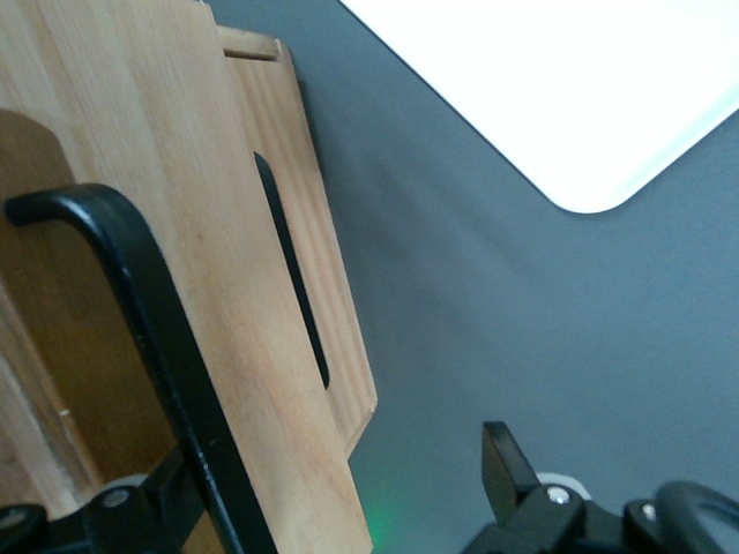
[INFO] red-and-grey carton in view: N.
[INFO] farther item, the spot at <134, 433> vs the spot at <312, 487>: The spot at <312, 487>.
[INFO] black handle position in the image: <151, 335>
